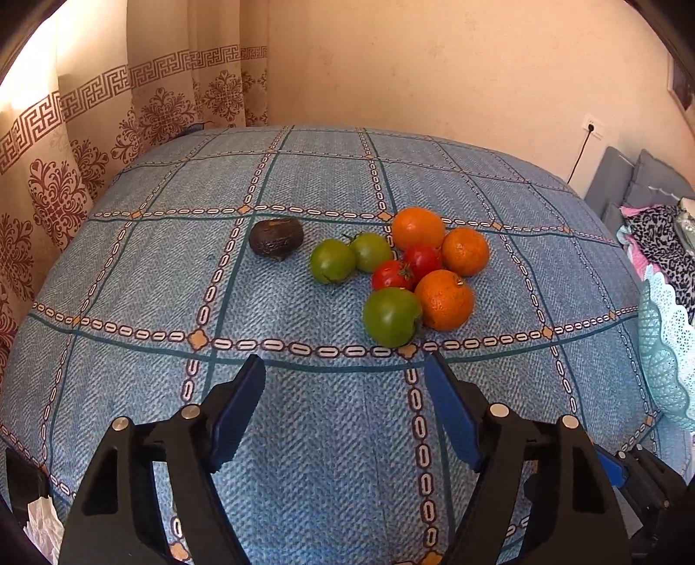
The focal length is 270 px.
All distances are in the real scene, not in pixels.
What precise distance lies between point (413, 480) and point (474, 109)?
3.931ft

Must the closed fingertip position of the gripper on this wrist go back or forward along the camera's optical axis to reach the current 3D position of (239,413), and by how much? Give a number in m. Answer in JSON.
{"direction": "back", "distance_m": 0.047}

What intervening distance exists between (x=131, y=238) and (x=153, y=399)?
16.0cm

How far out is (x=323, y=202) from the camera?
0.239 m

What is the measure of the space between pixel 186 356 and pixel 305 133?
0.373 m

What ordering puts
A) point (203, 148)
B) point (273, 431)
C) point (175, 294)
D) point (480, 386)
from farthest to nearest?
1. point (203, 148)
2. point (175, 294)
3. point (480, 386)
4. point (273, 431)

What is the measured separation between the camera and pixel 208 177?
254 mm

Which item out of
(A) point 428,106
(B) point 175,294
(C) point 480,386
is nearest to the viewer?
(C) point 480,386

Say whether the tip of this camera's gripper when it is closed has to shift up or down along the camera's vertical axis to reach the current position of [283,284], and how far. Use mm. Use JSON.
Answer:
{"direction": "up", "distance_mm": 36}

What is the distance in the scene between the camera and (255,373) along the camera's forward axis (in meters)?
0.102

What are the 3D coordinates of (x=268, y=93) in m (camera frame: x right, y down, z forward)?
(-0.299, -0.759, 0.817)

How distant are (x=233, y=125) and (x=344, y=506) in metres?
0.785

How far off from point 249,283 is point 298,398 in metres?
0.084

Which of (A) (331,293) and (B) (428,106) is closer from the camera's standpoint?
(A) (331,293)

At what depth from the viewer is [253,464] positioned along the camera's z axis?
0.339ft

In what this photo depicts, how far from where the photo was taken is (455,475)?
107 millimetres

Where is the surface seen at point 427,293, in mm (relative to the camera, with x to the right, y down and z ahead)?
(49, 4, 154)

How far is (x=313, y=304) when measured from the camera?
0.552 ft

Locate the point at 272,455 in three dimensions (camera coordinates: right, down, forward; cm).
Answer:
(-3.5, 8.3, 10.9)

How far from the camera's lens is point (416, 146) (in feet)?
1.233

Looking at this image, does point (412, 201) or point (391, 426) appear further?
point (412, 201)

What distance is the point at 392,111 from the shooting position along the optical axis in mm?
878

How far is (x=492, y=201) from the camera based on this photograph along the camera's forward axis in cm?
27.6

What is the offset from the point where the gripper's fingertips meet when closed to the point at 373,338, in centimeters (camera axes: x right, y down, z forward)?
(1.6, -0.5, 1.8)

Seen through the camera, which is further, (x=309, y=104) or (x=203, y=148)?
(x=309, y=104)

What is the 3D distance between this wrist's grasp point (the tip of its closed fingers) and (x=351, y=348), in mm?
22

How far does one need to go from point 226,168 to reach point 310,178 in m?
0.103
